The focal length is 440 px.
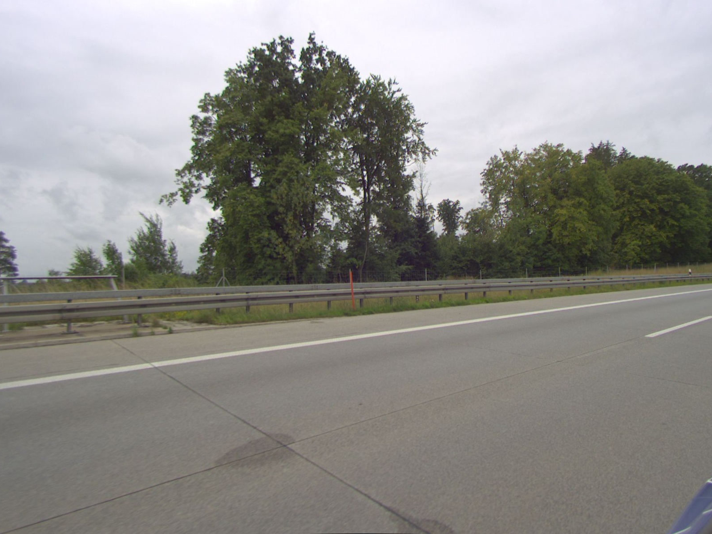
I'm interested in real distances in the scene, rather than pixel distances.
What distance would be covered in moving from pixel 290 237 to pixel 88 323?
21.9 metres

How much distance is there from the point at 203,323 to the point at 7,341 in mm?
3603

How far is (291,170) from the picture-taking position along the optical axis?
32367mm

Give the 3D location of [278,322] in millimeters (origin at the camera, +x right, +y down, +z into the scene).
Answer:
(-1909, 1328, 11040)

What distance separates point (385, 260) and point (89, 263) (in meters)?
25.1

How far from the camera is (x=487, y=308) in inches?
577

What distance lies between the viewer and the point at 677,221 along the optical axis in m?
77.6

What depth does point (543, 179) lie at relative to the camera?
198 ft

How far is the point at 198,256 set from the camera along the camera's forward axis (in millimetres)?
37785

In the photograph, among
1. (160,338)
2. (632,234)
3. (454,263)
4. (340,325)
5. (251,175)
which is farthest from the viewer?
(632,234)

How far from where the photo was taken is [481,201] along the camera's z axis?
6749 centimetres

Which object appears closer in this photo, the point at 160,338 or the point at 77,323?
the point at 160,338

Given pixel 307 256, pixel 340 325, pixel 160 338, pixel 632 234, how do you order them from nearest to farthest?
1. pixel 160 338
2. pixel 340 325
3. pixel 307 256
4. pixel 632 234

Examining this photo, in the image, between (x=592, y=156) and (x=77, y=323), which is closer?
(x=77, y=323)

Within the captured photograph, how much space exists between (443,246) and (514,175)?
15.5 m

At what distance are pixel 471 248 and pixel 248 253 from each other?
28.0 metres

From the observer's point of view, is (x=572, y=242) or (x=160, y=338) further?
(x=572, y=242)

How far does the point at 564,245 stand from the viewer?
57.9 m

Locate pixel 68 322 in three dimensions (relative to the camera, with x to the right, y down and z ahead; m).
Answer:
(-6.84, 1.27, 10.69)

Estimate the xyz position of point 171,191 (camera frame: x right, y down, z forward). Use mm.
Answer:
(-14741, -5800, 35675)

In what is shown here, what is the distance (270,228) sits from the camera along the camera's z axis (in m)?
34.3

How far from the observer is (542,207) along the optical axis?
193 ft

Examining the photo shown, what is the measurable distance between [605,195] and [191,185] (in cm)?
5106
